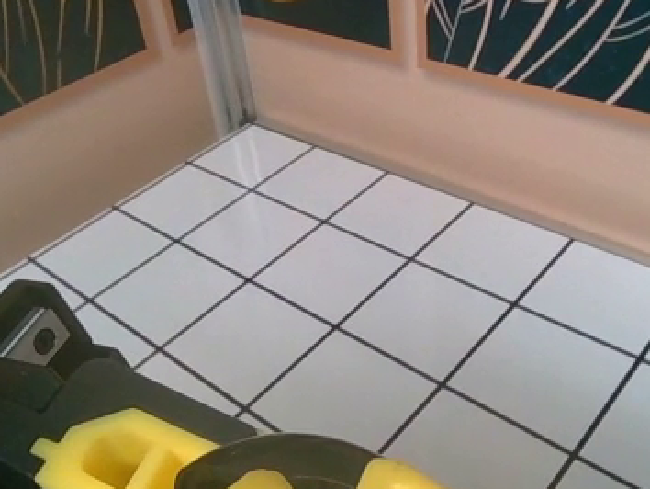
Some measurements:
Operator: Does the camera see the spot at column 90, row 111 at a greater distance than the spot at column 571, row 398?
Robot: Yes.
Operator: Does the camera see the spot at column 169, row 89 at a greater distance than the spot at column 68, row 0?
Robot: Yes.
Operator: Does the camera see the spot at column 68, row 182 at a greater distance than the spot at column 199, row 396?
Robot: Yes.
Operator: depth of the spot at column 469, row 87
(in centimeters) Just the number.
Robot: 66.4
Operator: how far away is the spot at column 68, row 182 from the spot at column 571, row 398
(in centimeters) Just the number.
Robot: 54.7
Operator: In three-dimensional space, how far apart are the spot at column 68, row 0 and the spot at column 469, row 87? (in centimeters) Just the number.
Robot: 39.8
